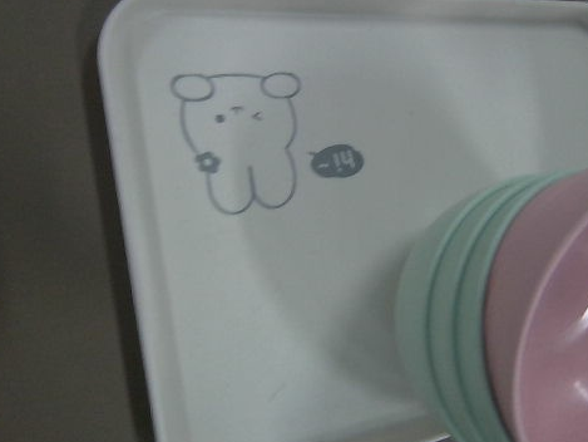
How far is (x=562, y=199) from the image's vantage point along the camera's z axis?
220 mm

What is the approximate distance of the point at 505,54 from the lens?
1.128ft

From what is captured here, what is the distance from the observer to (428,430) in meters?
0.32

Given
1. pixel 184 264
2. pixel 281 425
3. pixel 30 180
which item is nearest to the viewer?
pixel 30 180

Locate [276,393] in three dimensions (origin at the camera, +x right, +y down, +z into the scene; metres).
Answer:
(-0.008, 0.083, 0.284)

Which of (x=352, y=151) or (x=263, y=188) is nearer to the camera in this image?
(x=263, y=188)

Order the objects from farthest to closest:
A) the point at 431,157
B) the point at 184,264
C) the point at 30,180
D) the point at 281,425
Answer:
the point at 431,157 > the point at 281,425 > the point at 184,264 > the point at 30,180

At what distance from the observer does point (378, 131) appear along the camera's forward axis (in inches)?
12.10

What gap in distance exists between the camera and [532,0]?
351 mm

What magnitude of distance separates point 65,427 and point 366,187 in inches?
7.01

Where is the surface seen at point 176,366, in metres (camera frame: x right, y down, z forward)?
(-0.053, 0.065, 0.264)

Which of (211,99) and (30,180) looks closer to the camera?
(30,180)

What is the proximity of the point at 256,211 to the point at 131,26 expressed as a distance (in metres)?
0.10

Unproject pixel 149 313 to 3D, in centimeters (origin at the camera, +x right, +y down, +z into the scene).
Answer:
(-6.3, 4.0, 25.9)

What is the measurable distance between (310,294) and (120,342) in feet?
0.30

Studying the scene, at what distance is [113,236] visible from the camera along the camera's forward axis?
0.834ft

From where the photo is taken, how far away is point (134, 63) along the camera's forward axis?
0.837 feet

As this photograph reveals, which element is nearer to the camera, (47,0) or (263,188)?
(47,0)

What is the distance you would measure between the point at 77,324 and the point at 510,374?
17.3 cm

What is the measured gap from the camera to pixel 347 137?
0.984 feet

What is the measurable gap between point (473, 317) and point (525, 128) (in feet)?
0.57

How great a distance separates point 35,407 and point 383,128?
209 millimetres

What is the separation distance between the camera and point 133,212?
25.6 centimetres
